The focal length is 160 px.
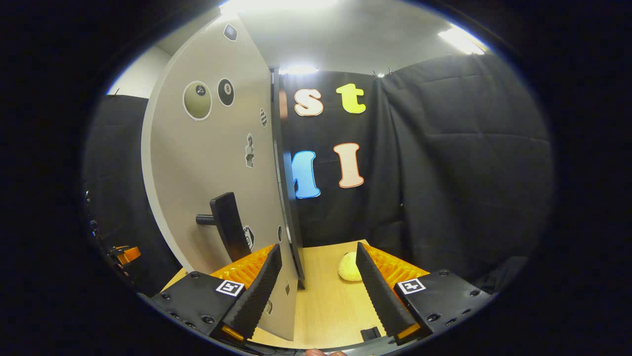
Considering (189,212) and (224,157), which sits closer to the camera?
(189,212)

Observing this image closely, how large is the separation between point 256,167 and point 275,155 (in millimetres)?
126

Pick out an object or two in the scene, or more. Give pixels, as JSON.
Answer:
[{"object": "cabinet door", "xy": [222, 163]}]

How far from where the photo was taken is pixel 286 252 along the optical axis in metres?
0.399

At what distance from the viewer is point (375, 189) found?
100.2 cm

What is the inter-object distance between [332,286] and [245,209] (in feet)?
1.992

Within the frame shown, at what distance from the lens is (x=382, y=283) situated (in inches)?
2.87

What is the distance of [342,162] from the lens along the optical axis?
981 millimetres

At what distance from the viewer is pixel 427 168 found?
0.733m

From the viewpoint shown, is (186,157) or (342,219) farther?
(342,219)

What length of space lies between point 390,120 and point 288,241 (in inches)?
41.57

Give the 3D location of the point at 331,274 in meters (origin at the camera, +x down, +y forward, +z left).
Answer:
(0.507, 0.636, -0.068)

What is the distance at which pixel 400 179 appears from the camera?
915 mm

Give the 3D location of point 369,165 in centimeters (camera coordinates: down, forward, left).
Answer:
(-12.0, 100.7, -34.9)

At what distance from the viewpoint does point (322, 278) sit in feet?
2.024

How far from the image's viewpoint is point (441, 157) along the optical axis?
2.112ft

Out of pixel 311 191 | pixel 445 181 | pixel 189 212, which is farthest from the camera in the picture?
pixel 311 191

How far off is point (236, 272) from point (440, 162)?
3.095 feet
